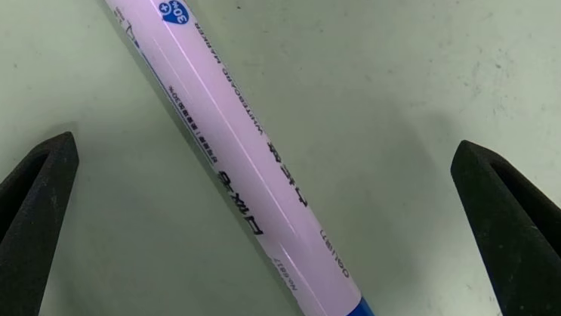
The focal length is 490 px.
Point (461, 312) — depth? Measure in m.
0.148m
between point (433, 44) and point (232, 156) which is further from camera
point (433, 44)
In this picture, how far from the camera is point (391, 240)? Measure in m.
0.143m
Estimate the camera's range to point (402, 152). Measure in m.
0.143m
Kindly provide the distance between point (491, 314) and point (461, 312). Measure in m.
0.009m
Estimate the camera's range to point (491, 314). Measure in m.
0.150m
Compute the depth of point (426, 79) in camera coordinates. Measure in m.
0.144m
